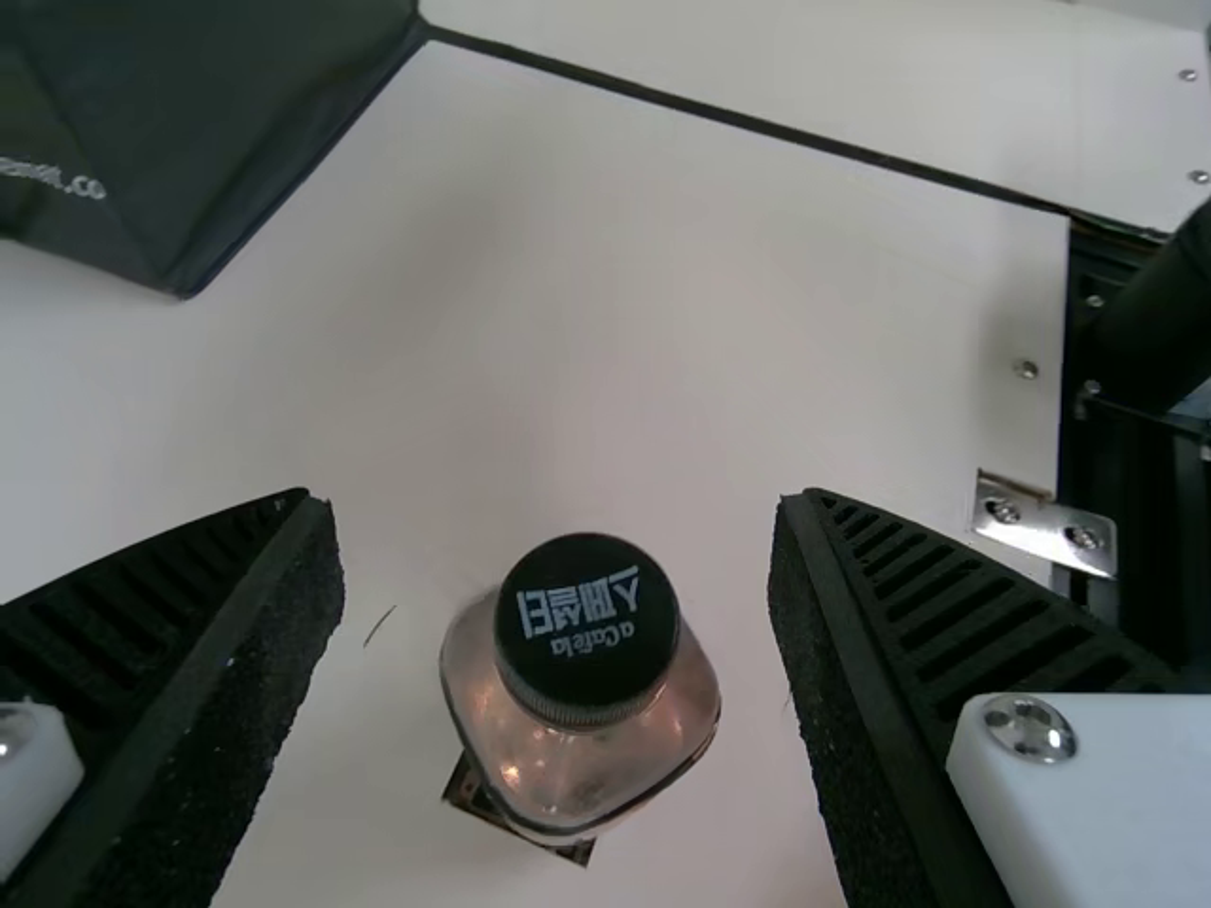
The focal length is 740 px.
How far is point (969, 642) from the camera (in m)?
0.08
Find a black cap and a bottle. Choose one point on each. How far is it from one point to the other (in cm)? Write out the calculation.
Black cap: at (587, 606), depth ≈ 15.3 cm
Bottle: at (578, 680), depth ≈ 14.6 cm
Difference across the image ≈ 1.3 cm
Depth difference = 15.3 − 14.6 = 0.7 cm
Straight-line distance = √(difference across the image² + depth difference²) = √(1.3² + 0.7²) = 1.5 cm
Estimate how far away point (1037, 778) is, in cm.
6.1
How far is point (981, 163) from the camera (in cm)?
51.7
